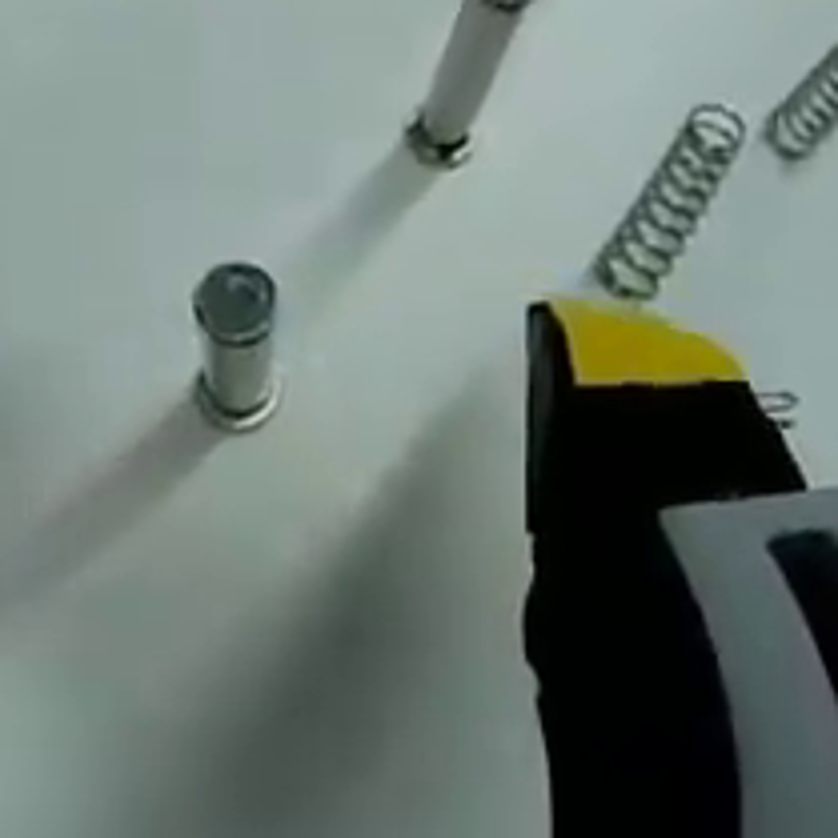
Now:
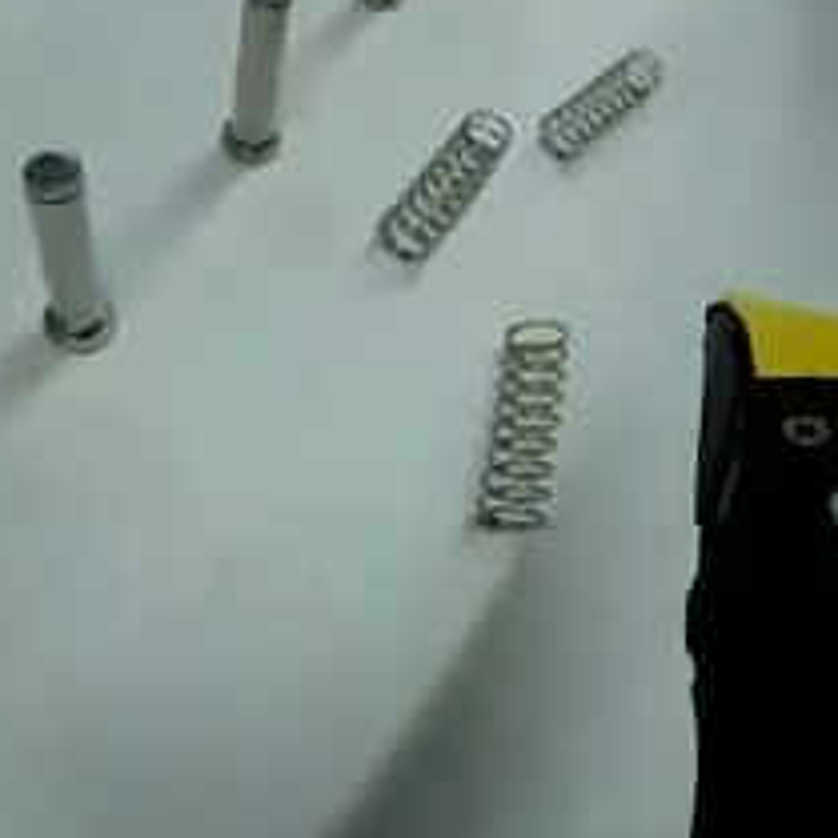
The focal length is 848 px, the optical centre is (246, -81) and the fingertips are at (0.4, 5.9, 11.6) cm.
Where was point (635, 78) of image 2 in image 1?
out of view
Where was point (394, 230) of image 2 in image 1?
[616, 262]
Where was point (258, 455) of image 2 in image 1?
[454, 552]
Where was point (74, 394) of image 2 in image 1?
[237, 478]
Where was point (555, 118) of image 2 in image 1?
[783, 110]
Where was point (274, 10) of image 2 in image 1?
[507, 10]
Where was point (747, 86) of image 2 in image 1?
out of view
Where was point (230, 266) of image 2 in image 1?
[423, 304]
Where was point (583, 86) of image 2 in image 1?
[810, 69]
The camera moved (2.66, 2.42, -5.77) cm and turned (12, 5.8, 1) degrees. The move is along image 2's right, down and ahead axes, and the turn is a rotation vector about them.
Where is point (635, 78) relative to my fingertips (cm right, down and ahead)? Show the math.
Match in image 1: out of view, so can't triangulate
Estimated depth: about 25.2 cm
Right of the camera: about 12.7 cm
Down from the camera: about 5.2 cm
From the fingertips = (right, down, depth) - fingertips = (12.7, 5.2, 25.2) - (0.4, 5.9, 11.6) = (12.3, -0.7, 13.6) cm
Between the fingers? no
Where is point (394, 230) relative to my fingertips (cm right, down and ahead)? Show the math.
Match in image 1: (616, 262)
Lens distortion: too large to triangulate
Estimated depth: about 20.5 cm
Right of the camera: about 3.8 cm
Down from the camera: about 8.0 cm
From the fingertips = (right, down, depth) - fingertips = (3.8, 8.0, 20.5) - (0.4, 5.9, 11.6) = (3.4, 2.1, 8.9) cm
Between the fingers? no
